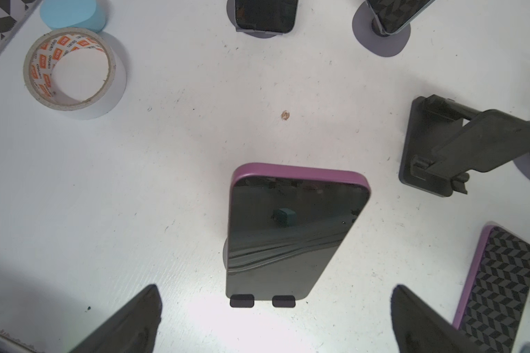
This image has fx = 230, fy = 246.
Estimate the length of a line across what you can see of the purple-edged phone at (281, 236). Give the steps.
True span: about 7.0 cm
Opposite edges: (228, 232), (341, 241)
Apparent span = sqrt((341 - 228)^2 + (241 - 232)^2) = 113 px
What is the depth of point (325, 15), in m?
0.328
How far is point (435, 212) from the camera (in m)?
0.300
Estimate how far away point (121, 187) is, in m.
0.262
